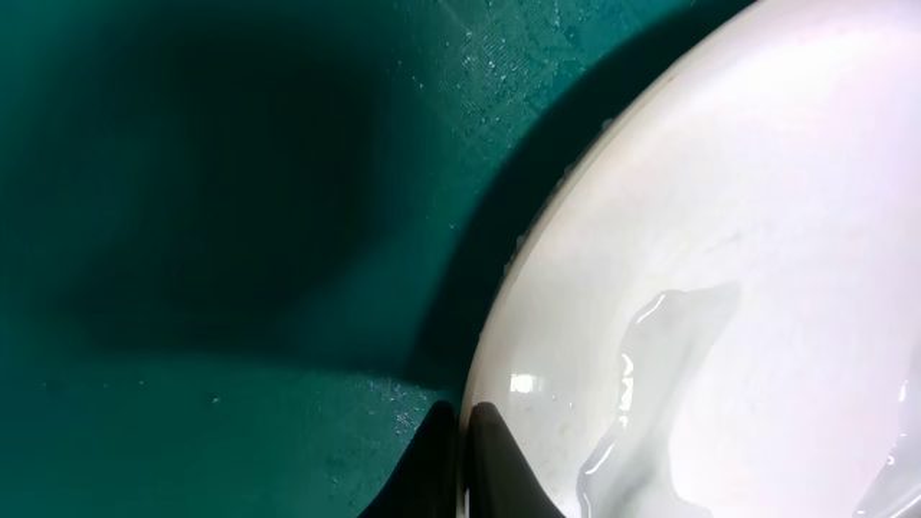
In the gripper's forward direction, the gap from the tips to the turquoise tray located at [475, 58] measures 0.023m.
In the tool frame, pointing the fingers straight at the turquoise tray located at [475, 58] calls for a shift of 0.003m right and 0.068m up.
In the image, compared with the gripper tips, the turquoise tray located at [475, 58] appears higher.
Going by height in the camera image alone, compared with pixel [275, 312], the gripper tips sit lower.
